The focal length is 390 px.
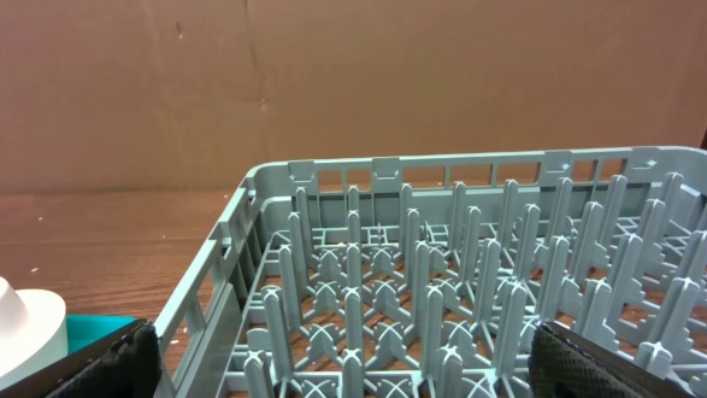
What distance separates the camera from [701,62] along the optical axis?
22.17 inches

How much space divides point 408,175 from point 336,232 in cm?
11.1

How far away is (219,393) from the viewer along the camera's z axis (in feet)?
0.904

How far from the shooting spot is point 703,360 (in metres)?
0.295

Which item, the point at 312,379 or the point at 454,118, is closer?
the point at 312,379

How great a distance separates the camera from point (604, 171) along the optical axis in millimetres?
466

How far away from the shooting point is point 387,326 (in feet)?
1.039

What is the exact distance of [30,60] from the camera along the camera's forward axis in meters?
0.551

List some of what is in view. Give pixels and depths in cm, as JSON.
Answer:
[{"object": "brown board", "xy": [322, 66], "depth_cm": 55.4}]

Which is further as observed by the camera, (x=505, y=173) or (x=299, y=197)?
(x=505, y=173)

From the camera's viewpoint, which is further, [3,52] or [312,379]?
[3,52]

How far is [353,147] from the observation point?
60.7 centimetres

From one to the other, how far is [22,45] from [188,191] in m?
0.304

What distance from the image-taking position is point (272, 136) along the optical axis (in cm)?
59.9

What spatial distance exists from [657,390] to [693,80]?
0.706 metres

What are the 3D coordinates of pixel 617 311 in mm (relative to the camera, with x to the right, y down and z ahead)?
(228, 97, 341)

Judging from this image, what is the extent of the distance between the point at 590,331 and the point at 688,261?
0.341ft

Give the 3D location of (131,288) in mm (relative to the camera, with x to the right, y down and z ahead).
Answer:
(-237, 96, 409)
